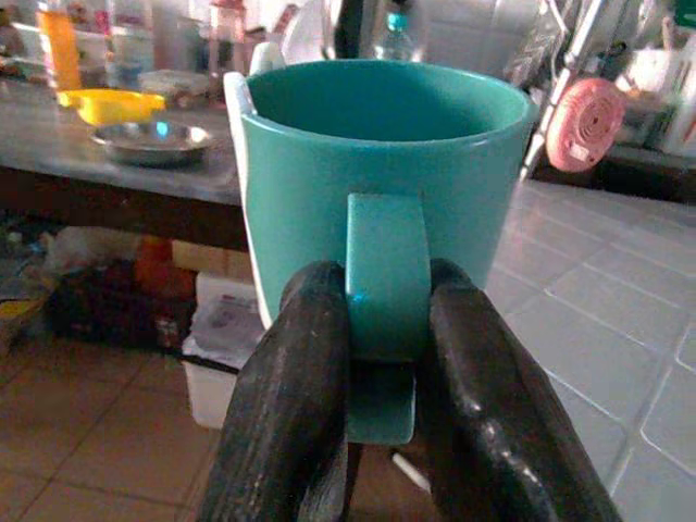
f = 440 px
### Does the surface at [564, 112] fall at a range of less than 60 inches from the camera? True or false?
true

### Which is the more distant of the surface at [199, 138] and the mug @ [380, 185]?
surface at [199, 138]

### which is nearer, the surface at [473, 88] or the surface at [431, 172]
surface at [431, 172]

### How much distance separates the camera from the surface at [424, 324]? Answer in inches.
2.9

### How far is the surface at [648, 461] from me, looking through this camera? Answer in inches.
9.2

### In the actual world, the surface at [431, 172] is how far from the mug @ [380, 185]? Answer in inches.
0.4

### What depth would a depth sensor at the camera report for the surface at [37, 238]? Answer in inches.
44.6

### How far apart are the surface at [199, 138] and the surface at [564, 112] in real space, point to point? Answer in inches.
22.2

